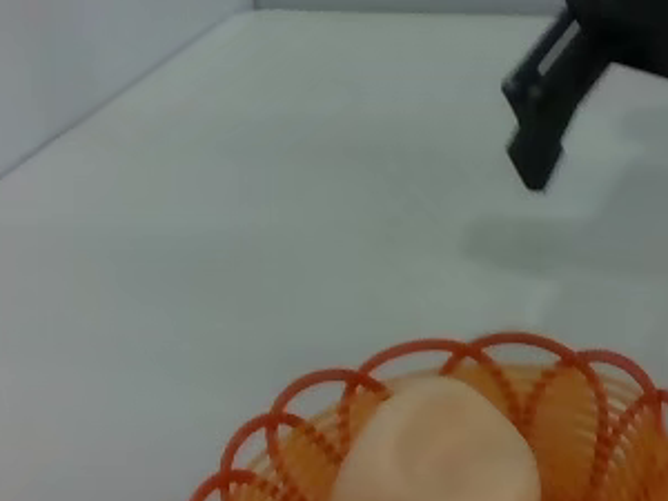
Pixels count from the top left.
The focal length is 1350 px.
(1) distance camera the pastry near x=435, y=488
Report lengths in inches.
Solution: It's about 14.6 inches away.
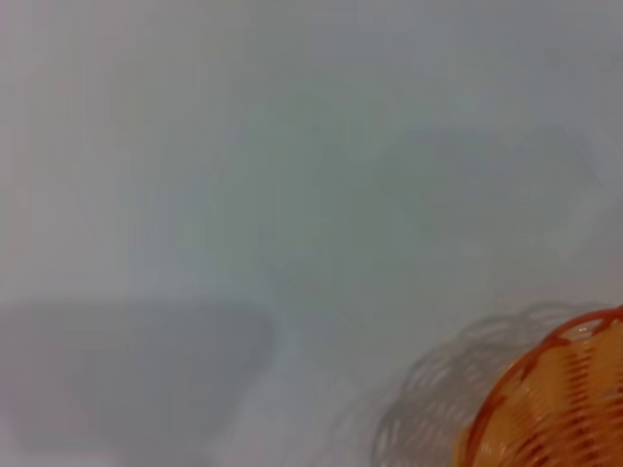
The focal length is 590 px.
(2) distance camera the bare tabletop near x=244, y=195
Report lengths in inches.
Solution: It's about 9.8 inches away.
